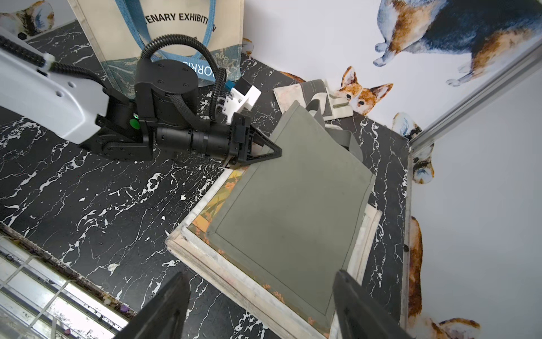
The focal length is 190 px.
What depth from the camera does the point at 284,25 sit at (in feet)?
1.925

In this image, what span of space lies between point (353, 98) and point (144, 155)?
0.644m

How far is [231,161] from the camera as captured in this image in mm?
320

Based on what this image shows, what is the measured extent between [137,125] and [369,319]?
0.985ft

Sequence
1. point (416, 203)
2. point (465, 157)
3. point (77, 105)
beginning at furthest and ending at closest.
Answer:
1. point (416, 203)
2. point (465, 157)
3. point (77, 105)

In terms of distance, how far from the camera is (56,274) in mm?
305

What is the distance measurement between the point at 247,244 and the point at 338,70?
0.569 metres

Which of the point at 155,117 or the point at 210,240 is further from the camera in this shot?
the point at 210,240

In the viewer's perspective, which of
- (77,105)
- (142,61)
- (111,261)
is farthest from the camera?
(111,261)

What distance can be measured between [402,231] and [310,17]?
0.589m

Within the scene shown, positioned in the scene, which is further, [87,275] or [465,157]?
[465,157]

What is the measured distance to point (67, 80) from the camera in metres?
0.196

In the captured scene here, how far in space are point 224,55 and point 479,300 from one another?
2.325 ft

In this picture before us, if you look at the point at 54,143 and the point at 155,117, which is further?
the point at 54,143

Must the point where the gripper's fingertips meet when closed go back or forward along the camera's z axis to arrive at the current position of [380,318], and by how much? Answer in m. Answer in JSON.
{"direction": "back", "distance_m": 0.033}

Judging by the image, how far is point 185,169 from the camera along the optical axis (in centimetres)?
42.4

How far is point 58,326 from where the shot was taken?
0.910ft

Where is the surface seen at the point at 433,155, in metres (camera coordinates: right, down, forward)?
(0.510, -0.046, 0.567)

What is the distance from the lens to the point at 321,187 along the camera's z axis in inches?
16.39

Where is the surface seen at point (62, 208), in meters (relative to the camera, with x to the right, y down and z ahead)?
(-0.368, 0.063, 0.347)

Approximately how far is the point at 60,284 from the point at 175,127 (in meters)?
0.301

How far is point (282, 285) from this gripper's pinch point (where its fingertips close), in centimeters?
27.8

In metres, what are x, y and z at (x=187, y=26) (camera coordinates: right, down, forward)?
(-0.161, -0.289, 0.405)

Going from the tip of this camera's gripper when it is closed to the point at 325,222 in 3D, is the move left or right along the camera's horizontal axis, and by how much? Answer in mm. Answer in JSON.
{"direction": "right", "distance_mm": 127}

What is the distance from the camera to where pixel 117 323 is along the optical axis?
11.44 inches

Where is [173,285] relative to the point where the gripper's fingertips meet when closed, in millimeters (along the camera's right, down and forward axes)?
(-39, -5, -14)

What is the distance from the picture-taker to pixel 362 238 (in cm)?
42.3
